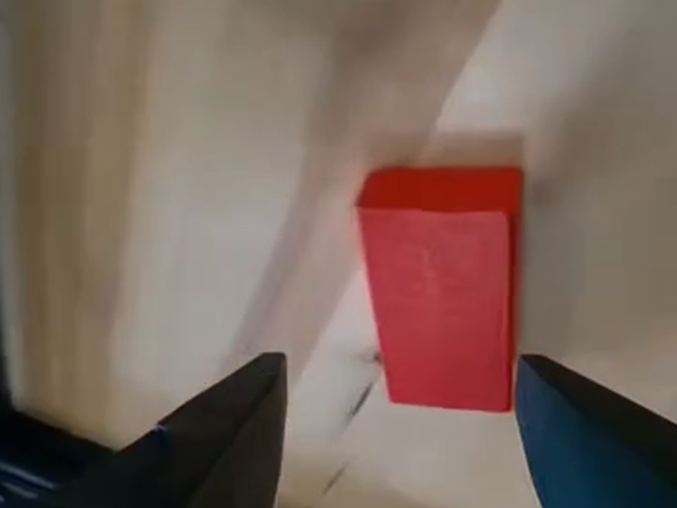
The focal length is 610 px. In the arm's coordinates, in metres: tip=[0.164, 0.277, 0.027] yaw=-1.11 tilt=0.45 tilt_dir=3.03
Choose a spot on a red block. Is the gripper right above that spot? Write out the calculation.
Red block: pixel (445, 287)
Going straight down, the gripper lands at: (433, 299)
Offset right in the picture ≈ 0.003 m
Offset up in the picture ≈ 0.003 m
Picture right, in the arm's axes = (cos(yaw), sin(yaw)) = (cos(-1.11), sin(-1.11)) = (0.445, -0.896)
Picture up, in the arm's axes = (-sin(yaw), cos(yaw)) = (0.896, 0.445)
Move = offset right × picture right + offset up × picture up = 0.003 × (0.445, -0.896) + 0.003 × (0.896, 0.445) = (0.004, -0.001) m
Goal = tip + move = (0.164, 0.277) + (0.004, -0.001) = (0.168, 0.276) m
Length of the move = √(0.004² + (-0.001)²) = 0.004 m
Lined up (within 0.02 m)? 0.004 < 0.02, so yes
